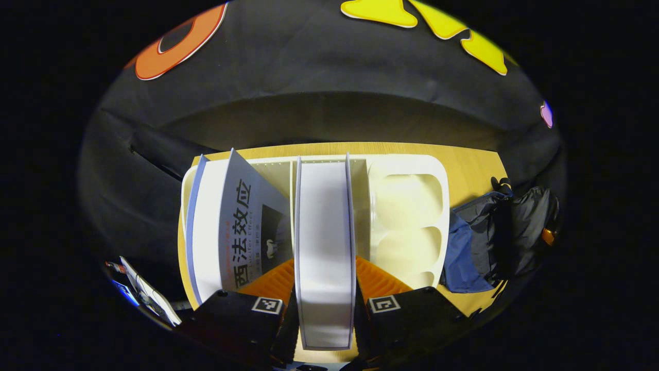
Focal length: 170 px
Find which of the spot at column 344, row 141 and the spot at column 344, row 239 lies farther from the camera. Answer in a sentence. Between the spot at column 344, row 141 and the spot at column 344, row 239, the object deeper in the scene is the spot at column 344, row 141.
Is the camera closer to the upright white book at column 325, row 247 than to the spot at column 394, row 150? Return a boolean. true
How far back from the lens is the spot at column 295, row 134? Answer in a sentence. Relative to the camera, the spot at column 295, row 134 sits at a depth of 0.369 metres.
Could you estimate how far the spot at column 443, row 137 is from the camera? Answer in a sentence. The distance between the lens and the spot at column 443, row 137 is 0.344 metres.
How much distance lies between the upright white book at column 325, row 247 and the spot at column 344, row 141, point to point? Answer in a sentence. From the upright white book at column 325, row 247 to the spot at column 344, row 141 it is 0.352 metres.
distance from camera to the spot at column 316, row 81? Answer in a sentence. The spot at column 316, row 81 appears at a camera distance of 0.222 metres.
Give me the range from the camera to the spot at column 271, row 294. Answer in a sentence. The camera sees the spot at column 271, row 294 at a depth of 0.077 metres.
